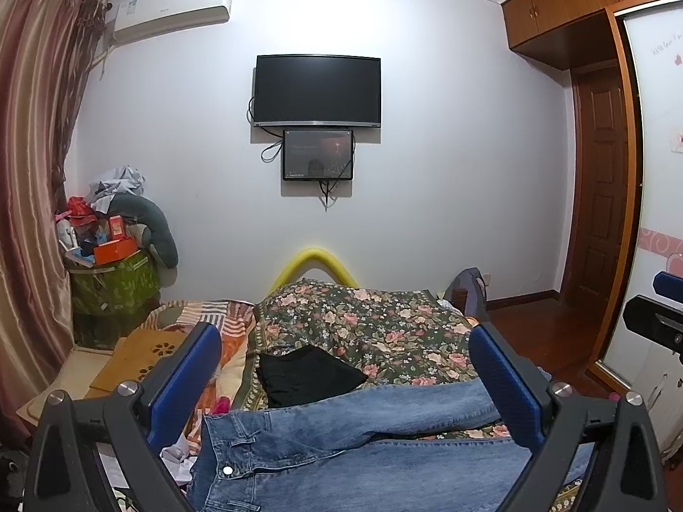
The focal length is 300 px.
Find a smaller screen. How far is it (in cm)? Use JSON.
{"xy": [319, 155], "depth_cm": 164.6}
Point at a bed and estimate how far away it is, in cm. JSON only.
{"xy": [382, 329], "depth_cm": 93.7}
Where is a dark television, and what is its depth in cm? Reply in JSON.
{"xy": [317, 91], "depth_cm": 156.0}
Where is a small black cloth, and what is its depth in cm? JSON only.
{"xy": [306, 374], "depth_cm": 72.1}
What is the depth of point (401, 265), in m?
1.97
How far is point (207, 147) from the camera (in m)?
1.59
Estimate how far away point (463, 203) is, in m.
1.93
